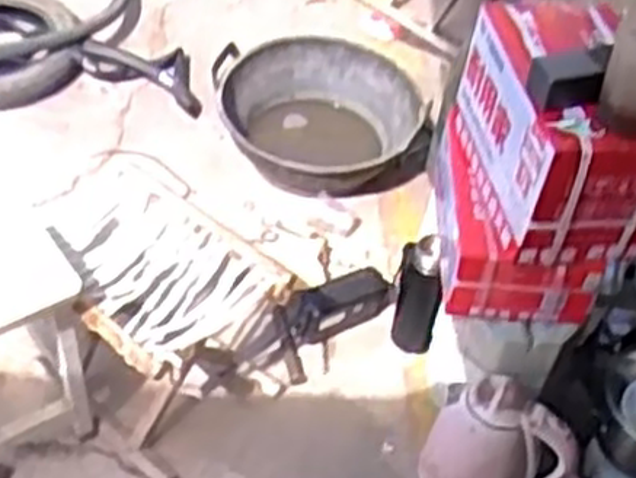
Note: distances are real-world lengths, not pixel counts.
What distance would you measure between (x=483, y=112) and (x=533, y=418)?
426mm

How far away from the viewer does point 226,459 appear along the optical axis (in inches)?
60.58

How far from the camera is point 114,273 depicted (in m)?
1.434

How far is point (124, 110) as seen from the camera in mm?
2014

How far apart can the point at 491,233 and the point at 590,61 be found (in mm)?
269

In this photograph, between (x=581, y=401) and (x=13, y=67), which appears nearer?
(x=581, y=401)

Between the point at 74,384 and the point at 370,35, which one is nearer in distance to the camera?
the point at 74,384

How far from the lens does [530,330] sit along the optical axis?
1489mm

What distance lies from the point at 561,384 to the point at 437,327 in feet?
0.688

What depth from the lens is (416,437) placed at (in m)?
1.672

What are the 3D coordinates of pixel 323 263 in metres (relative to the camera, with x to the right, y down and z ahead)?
(0.009, 0.041, 1.775)

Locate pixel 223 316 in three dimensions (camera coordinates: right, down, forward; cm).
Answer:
(-12.9, 10.6, 142.6)

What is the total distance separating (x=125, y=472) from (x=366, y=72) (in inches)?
35.53

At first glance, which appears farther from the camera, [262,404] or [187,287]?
[262,404]

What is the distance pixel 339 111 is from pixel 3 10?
0.718 metres

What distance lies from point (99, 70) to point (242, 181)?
388 mm

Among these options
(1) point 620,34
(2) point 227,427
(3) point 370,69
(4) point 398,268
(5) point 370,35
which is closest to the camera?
(1) point 620,34

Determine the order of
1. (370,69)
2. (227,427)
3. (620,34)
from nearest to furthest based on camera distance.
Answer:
1. (620,34)
2. (227,427)
3. (370,69)

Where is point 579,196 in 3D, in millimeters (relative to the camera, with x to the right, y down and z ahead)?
(320, -52, 1307)

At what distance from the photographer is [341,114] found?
2036mm

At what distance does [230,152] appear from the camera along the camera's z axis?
6.305ft

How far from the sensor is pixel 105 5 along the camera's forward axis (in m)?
2.113

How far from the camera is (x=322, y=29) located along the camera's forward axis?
231.5cm
